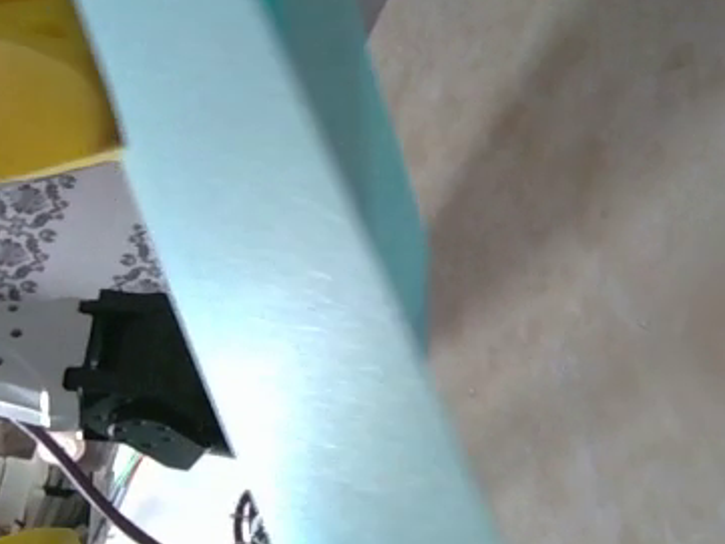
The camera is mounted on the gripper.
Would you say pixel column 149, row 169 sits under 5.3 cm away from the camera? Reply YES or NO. NO.
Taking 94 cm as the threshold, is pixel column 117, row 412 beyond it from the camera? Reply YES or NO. NO.
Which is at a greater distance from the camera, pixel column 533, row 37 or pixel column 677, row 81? pixel column 533, row 37
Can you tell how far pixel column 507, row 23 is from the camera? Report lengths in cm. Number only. 45.0
